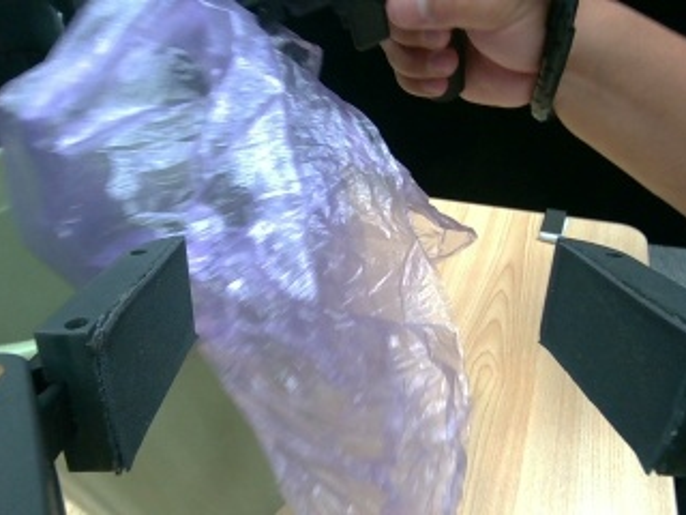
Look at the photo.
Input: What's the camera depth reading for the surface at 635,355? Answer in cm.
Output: 7.6 cm
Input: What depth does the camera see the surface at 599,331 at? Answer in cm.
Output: 8.4 cm
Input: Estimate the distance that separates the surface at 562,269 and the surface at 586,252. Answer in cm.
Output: 0.5 cm
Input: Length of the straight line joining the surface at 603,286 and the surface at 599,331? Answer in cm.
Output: 0.8 cm
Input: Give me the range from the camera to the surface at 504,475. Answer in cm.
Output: 28.8 cm
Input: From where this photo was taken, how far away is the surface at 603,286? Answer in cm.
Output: 8.3 cm
